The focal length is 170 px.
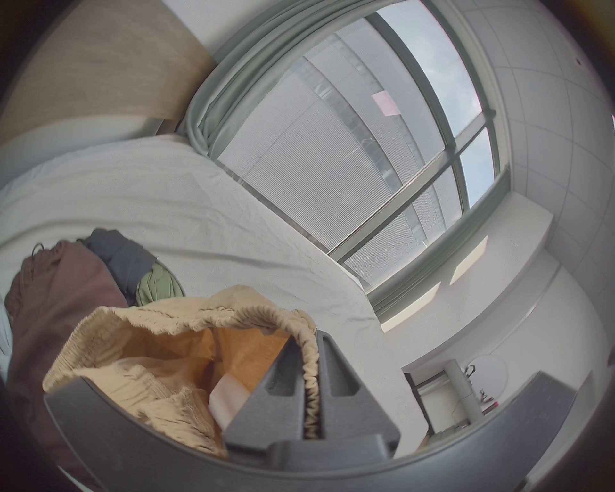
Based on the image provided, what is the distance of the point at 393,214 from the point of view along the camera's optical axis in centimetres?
136.2

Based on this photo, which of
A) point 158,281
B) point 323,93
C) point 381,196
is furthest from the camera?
point 381,196

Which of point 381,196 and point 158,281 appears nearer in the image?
point 158,281

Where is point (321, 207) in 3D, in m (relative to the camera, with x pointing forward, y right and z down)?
(1.363, 0.118, -0.325)

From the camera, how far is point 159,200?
387mm

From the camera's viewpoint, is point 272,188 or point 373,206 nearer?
point 272,188

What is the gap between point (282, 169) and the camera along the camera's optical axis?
3.698 feet

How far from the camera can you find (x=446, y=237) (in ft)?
5.056

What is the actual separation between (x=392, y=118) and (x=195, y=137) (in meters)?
1.391

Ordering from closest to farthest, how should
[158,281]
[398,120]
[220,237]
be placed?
[158,281] < [220,237] < [398,120]

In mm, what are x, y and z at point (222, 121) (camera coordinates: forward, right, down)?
(736, -477, -703)

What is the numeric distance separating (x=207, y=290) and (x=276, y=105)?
1145 mm

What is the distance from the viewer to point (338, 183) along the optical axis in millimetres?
1272

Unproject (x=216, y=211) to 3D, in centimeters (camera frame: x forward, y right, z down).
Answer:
(59.3, -35.3, -13.5)

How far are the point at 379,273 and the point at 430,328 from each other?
924 mm

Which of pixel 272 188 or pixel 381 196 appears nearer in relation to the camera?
pixel 272 188

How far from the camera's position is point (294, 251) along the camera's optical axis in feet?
3.107

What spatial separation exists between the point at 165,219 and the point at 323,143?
109.1cm

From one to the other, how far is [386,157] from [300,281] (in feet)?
4.023

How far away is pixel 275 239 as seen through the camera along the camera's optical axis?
0.861 metres

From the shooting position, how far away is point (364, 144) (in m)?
1.126

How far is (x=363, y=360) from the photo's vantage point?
2.143ft

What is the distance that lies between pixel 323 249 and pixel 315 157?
840 millimetres
